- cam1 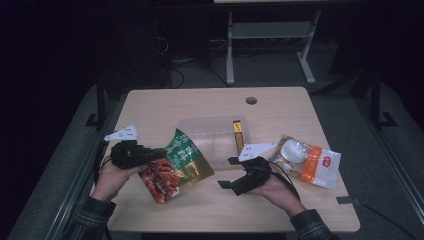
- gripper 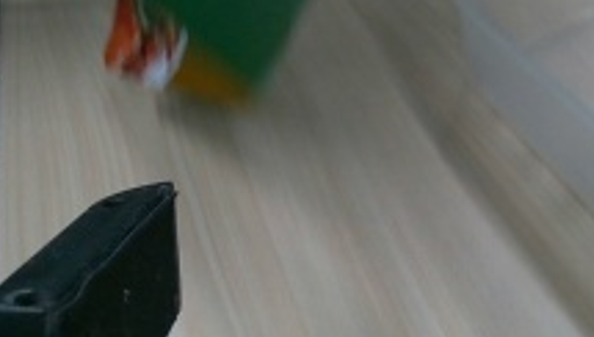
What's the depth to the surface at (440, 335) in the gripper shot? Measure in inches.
7.5
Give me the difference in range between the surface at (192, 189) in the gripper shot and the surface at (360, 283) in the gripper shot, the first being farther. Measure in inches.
1.8
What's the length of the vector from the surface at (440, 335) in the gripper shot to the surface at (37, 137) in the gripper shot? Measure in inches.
8.3
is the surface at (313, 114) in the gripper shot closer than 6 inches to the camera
no
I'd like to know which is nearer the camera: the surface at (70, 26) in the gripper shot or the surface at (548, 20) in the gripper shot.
surface at (548, 20) in the gripper shot
